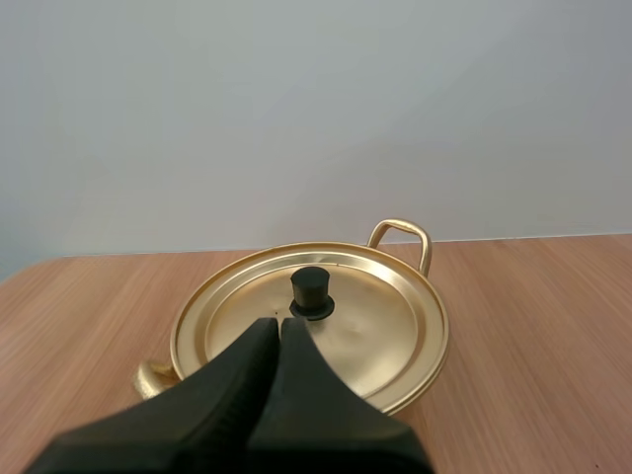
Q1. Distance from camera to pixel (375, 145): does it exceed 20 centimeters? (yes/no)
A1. yes

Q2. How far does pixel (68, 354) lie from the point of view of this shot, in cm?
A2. 31.5 centimeters

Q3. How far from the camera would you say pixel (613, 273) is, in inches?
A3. 14.7 inches

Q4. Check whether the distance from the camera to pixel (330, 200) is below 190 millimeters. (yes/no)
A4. no

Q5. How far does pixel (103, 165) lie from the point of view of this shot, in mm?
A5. 401 millimeters

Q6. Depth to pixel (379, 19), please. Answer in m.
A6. 0.334 meters

